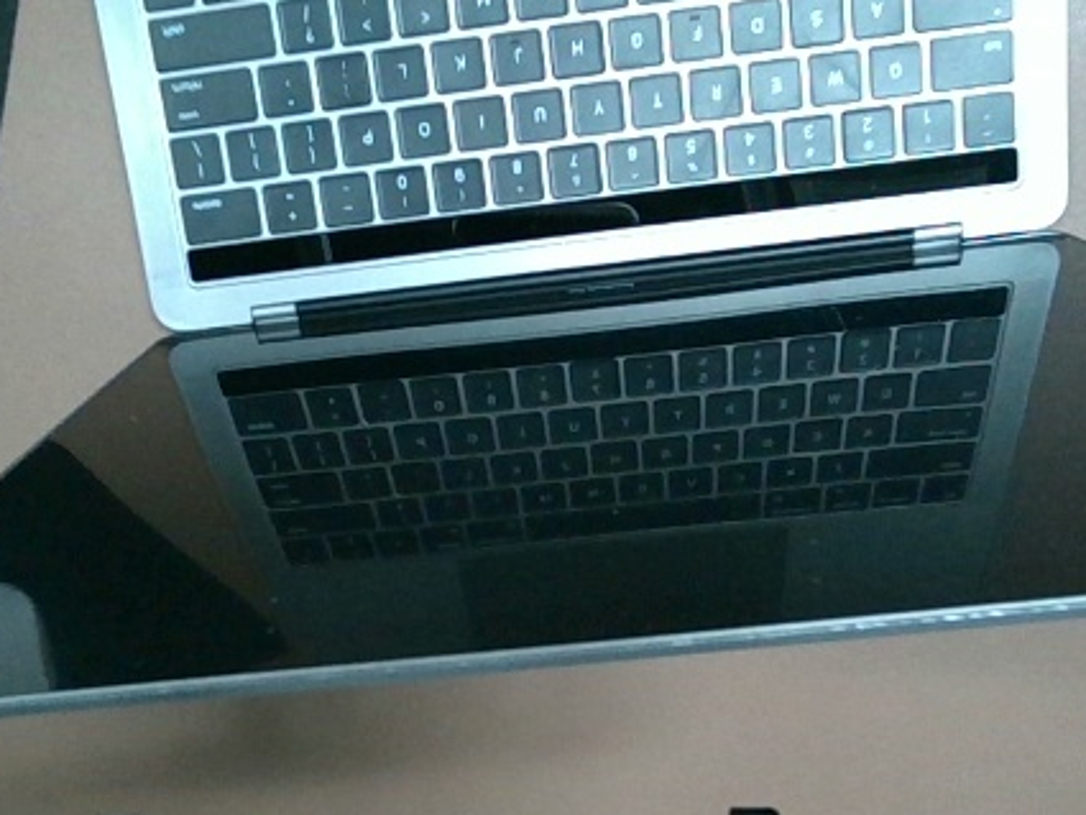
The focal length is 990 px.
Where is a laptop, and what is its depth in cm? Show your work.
Pixel: (471, 77)
Edges: (113, 89), (1064, 89)
Span in the image = 1064 − 113 = 951 px
Actual span ≈ 30.4 cm
Depth = focal length × actual span / span in the image = 990 × 30.4 / 951 = 31.6 cm
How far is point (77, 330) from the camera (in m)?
0.34
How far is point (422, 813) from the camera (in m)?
0.38
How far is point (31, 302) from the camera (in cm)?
34.4
